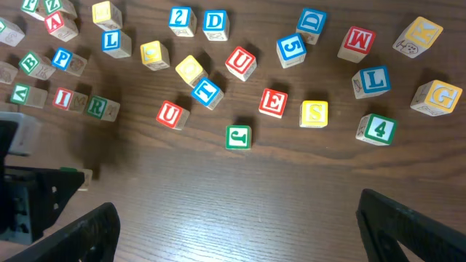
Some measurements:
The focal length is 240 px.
> If the wrist rolled 180 degrees so the camera is upside down, would the green-faced cube seen at (377, 126) show up to the left or right of the red-faced cube seen at (272, 105)?
Left.
> The green-faced cube seen at (377, 126) should sit in the middle of the final image. Adding canvas is not allowed, only trimming: which side, left or right?
Left.
